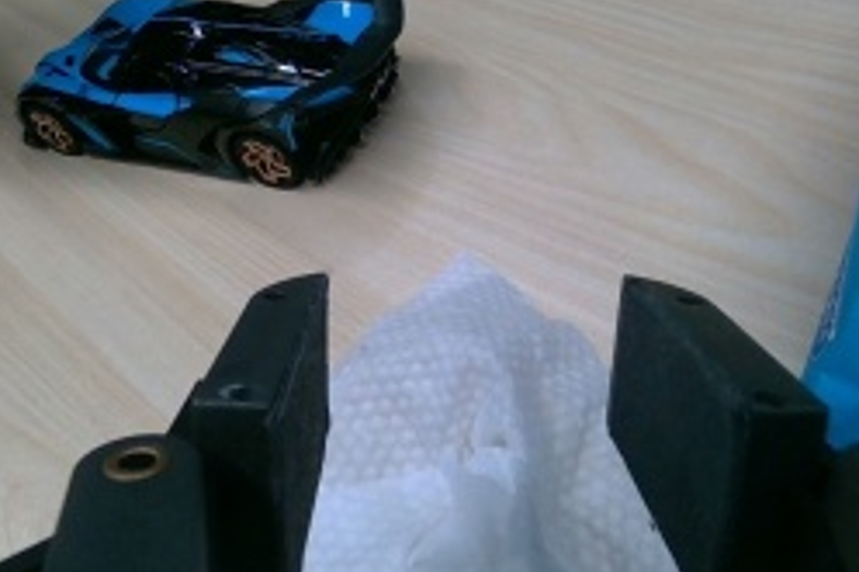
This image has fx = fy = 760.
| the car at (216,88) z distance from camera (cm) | 22.9 |
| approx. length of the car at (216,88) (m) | 0.130 |
